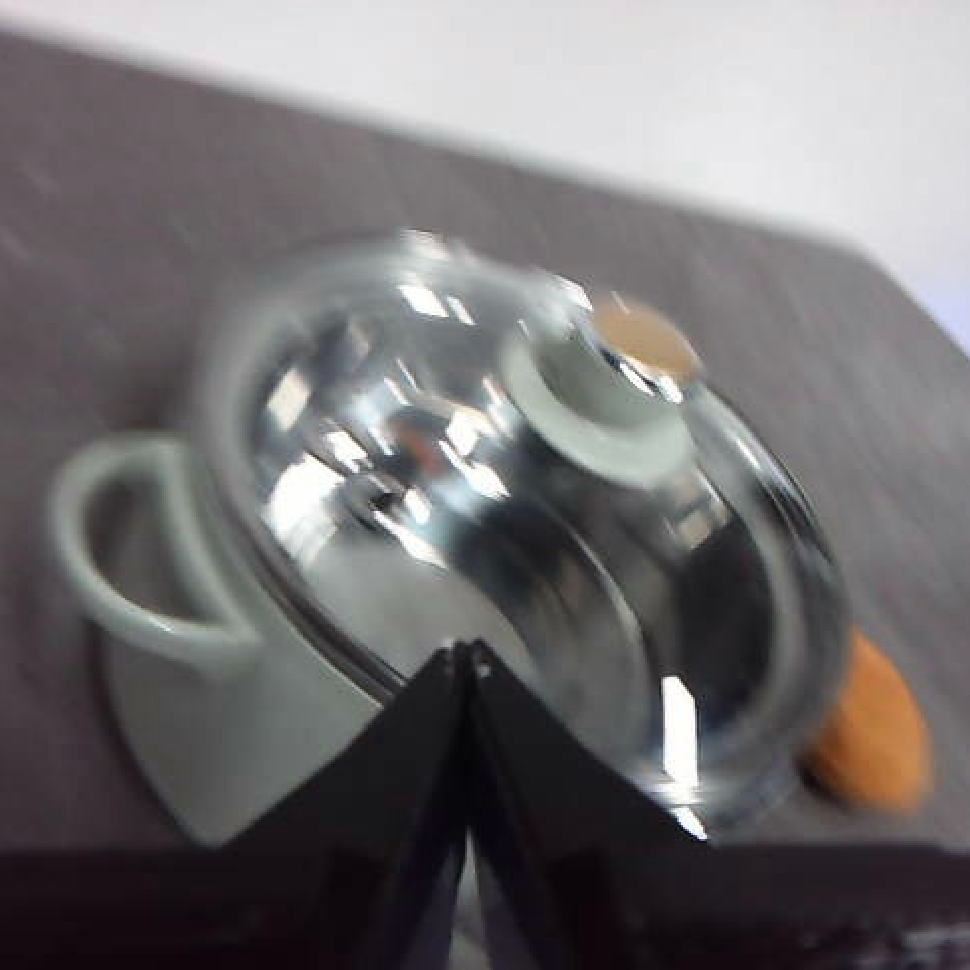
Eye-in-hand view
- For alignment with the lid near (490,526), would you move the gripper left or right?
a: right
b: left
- a
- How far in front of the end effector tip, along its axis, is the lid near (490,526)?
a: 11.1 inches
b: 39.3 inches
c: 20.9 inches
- a
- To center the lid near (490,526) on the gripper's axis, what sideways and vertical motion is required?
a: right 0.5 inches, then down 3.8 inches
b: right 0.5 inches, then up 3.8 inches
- a
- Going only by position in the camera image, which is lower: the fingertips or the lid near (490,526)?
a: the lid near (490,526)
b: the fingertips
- b
